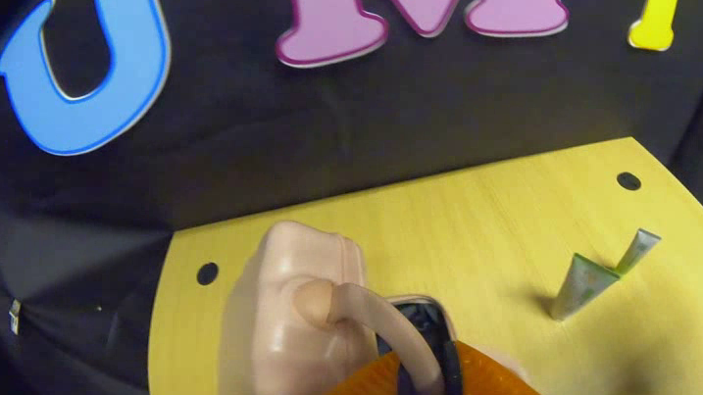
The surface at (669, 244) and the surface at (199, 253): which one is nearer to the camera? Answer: the surface at (669, 244)
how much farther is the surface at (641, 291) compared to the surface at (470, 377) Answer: 197 mm
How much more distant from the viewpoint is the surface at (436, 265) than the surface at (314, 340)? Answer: 282 mm
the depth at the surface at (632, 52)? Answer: 288 mm
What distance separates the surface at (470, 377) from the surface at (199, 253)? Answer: 583 mm
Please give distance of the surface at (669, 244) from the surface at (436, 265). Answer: 419 mm
